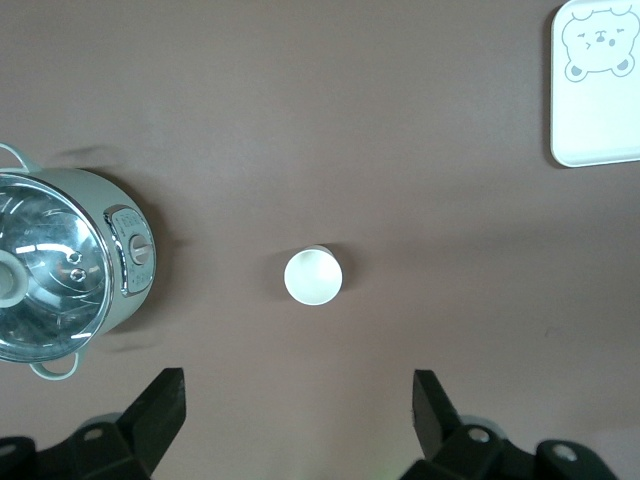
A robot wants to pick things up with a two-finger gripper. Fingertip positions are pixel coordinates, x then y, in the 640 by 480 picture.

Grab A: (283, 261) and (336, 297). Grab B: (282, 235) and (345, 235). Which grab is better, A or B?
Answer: A

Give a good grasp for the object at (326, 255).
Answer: [[282, 266], [346, 278]]

